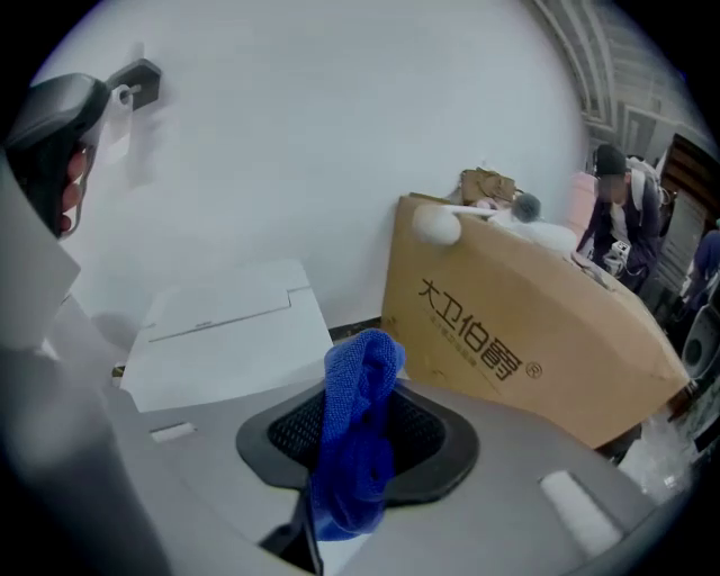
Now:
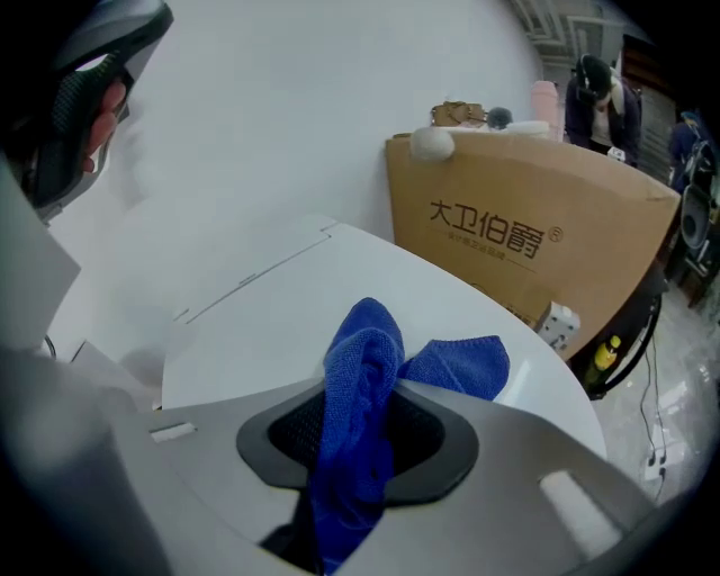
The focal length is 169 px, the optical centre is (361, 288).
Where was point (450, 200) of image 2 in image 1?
[440, 286]
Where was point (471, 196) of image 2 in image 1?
[462, 291]
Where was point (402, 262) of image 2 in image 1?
hidden
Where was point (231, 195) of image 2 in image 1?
[230, 213]
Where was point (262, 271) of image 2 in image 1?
[219, 319]
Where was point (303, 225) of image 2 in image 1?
[279, 274]
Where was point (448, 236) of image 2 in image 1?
[429, 318]
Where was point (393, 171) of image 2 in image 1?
[398, 232]
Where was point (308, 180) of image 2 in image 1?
[309, 219]
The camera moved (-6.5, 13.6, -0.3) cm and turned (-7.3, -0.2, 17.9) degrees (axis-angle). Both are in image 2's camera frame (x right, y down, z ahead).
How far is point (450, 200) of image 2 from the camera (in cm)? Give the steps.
Same point in image 1: (440, 286)
Lens distortion: too large to triangulate
Estimated depth ~ 44.8 cm
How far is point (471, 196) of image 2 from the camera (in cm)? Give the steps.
Same point in image 1: (462, 291)
Lens distortion: too large to triangulate
Estimated depth ~ 38.2 cm
